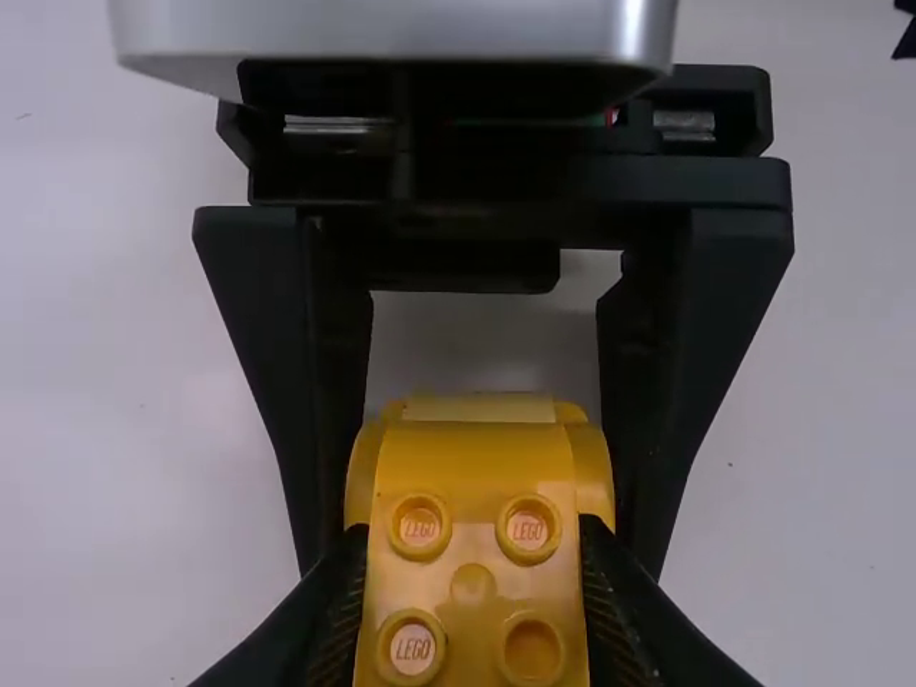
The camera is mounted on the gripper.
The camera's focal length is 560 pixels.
Question: What is the separation between the fingertips and the studded yellow block at [473, 487]? Give it in inches.
Answer: 0.6 inches

